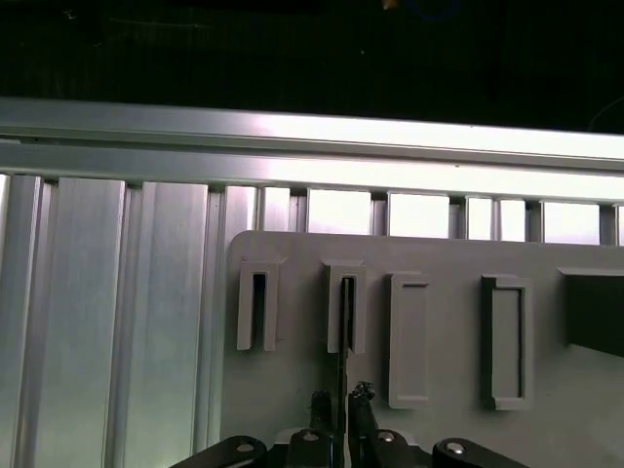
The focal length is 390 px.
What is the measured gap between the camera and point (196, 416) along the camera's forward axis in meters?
0.177

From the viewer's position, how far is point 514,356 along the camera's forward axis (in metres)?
0.172

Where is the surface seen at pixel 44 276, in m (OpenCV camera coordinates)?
(-0.124, 0.017, 0.177)

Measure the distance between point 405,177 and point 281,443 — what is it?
0.132 metres

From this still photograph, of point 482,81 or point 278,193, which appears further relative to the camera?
point 482,81

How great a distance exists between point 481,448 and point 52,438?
0.181m

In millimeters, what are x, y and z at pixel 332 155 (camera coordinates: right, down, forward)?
(11, -41, 191)

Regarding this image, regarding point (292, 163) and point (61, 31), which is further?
point (61, 31)

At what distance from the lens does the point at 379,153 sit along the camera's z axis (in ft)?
0.630

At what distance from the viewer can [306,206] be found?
188 mm

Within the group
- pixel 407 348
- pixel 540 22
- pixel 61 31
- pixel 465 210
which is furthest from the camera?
pixel 540 22

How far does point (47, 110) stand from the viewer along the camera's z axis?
18.1cm

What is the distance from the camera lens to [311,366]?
17.7 cm

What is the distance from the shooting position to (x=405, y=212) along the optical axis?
18.9 centimetres

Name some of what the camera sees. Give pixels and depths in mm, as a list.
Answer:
- grey tray (293,391): 176 mm

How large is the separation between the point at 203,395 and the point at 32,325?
0.085 meters

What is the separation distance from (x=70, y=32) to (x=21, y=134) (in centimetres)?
100.3

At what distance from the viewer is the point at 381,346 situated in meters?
0.178
